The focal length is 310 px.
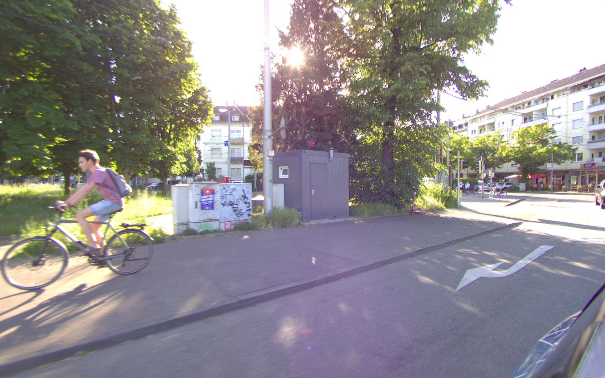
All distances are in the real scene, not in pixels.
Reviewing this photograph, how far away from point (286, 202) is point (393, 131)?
808 centimetres

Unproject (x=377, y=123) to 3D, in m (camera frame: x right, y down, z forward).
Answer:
(3.76, -2.81, 14.86)

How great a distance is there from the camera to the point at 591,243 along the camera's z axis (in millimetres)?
7708

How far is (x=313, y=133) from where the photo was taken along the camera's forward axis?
50.6 ft

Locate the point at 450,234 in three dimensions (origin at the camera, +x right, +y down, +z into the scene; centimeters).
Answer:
(431, 133, 886)

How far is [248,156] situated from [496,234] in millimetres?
14739

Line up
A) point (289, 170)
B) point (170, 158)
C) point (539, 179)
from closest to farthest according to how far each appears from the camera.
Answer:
1. point (289, 170)
2. point (170, 158)
3. point (539, 179)

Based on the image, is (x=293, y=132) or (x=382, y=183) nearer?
(x=382, y=183)

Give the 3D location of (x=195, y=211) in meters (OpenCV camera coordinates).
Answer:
(-2.88, 0.71, 8.77)

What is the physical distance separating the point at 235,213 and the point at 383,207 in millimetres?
7619

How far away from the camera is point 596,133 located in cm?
4874

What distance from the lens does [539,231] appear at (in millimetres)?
9990

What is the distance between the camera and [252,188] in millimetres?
10135

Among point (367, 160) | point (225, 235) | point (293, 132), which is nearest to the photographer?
point (225, 235)

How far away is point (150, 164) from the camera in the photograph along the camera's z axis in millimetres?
23799

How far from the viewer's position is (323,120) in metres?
18.3

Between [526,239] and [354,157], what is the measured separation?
9869 millimetres

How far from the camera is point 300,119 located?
1563 cm

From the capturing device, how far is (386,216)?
13029 mm

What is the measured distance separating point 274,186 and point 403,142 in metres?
7.97

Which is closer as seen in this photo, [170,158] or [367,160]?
[367,160]

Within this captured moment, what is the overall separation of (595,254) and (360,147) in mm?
11476

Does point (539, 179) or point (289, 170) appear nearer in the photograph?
point (289, 170)
